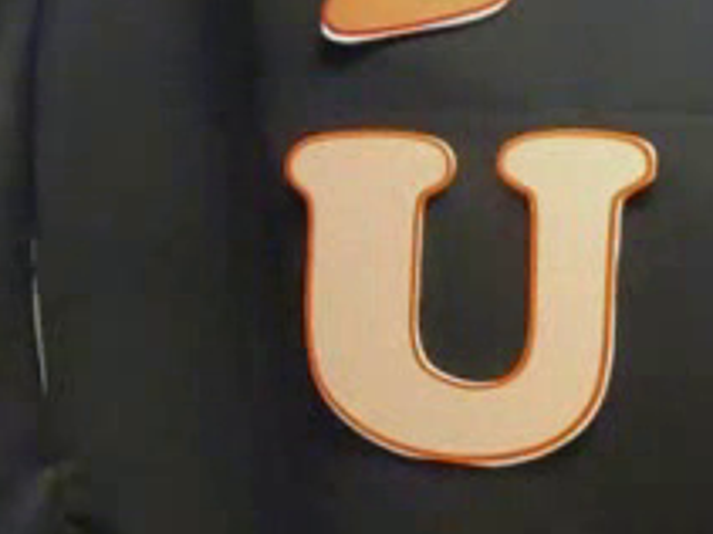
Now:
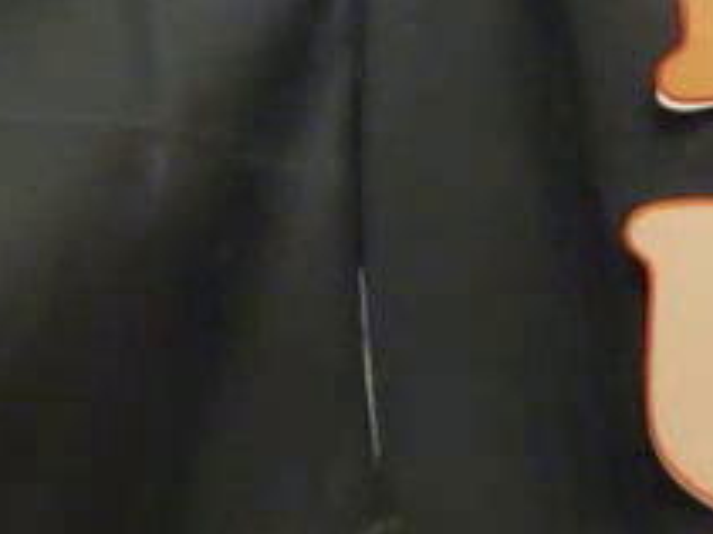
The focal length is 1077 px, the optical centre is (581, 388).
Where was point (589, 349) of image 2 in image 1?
[260, 289]
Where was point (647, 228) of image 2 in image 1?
[307, 160]
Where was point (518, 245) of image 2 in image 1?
[194, 185]
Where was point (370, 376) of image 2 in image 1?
[37, 320]
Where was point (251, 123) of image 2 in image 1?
out of view
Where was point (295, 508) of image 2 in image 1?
out of view
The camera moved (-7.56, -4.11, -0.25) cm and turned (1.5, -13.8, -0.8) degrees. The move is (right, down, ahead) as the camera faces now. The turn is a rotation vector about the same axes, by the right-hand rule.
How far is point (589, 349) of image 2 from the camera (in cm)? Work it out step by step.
Match in image 1: (260, 289)
Lens distortion: too large to triangulate
Estimated depth: about 100.8 cm
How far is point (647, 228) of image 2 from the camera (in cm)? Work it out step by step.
Match in image 1: (307, 160)
Lens distortion: too large to triangulate
Estimated depth: about 95.1 cm
